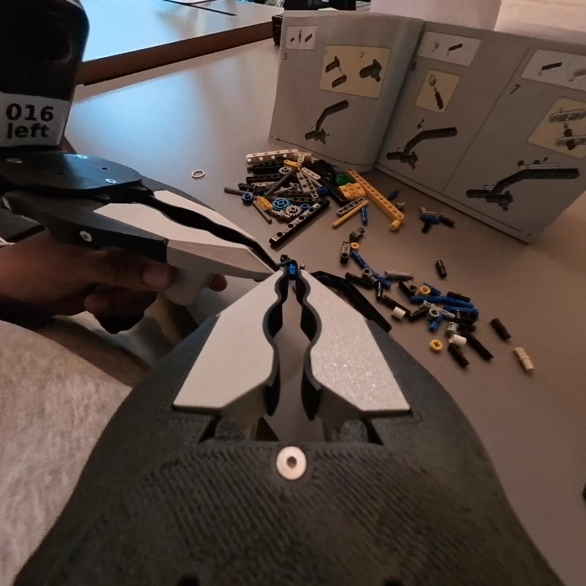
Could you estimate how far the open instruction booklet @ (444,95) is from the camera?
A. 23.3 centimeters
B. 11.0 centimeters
A
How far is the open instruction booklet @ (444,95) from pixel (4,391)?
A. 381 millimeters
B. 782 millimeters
A
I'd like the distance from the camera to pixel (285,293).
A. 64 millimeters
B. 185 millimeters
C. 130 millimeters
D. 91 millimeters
C
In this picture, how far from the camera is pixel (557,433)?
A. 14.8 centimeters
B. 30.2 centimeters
A
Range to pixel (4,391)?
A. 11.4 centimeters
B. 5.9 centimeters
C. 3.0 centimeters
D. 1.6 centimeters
A
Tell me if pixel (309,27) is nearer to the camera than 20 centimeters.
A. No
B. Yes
A
